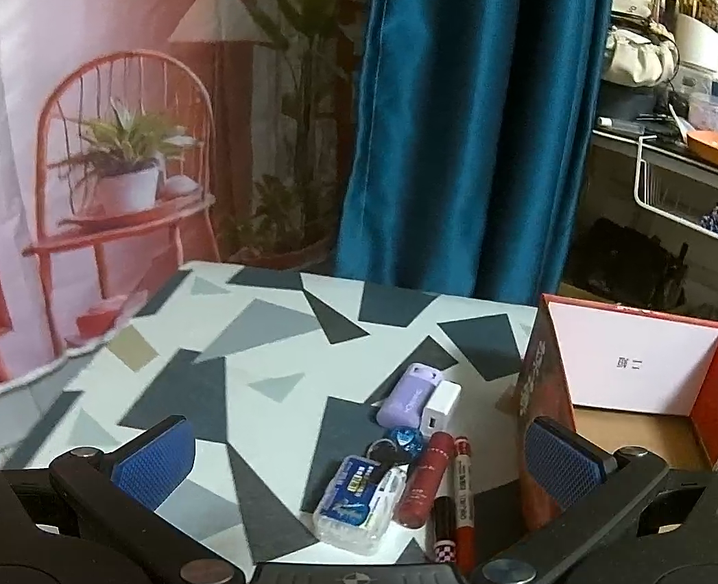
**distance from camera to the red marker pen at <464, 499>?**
0.38 metres.

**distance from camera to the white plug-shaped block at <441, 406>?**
0.46 metres.

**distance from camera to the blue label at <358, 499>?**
0.37 metres.

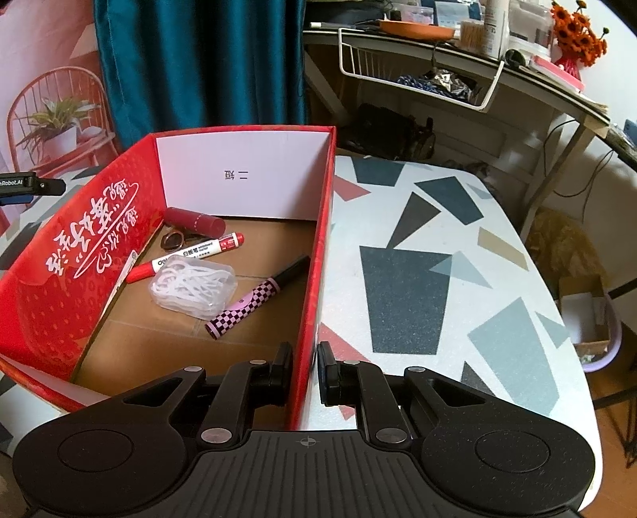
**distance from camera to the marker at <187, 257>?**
0.29 metres.

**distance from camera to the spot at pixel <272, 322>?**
0.26 metres.

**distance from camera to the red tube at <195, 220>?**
0.31 metres.

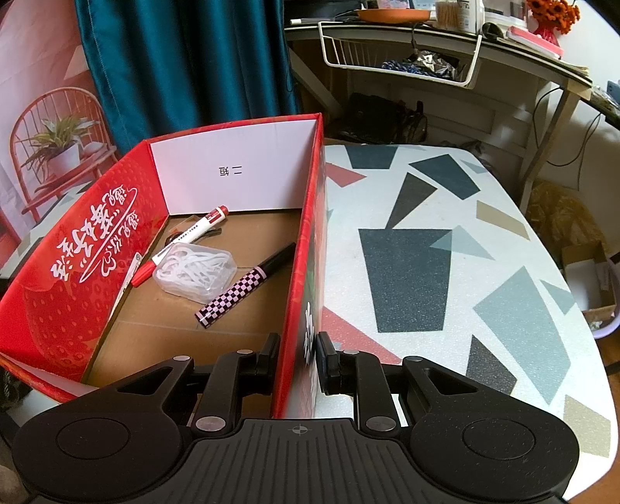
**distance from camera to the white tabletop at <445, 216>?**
0.34 metres.

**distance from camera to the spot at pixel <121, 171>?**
0.27 metres.

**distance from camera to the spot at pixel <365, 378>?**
0.07 metres.

